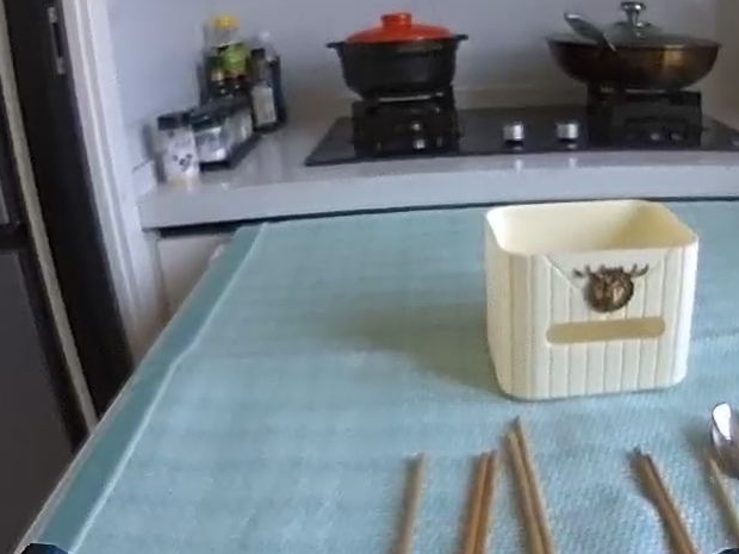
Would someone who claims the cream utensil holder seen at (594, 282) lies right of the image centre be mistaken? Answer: No
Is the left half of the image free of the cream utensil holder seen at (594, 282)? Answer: Yes
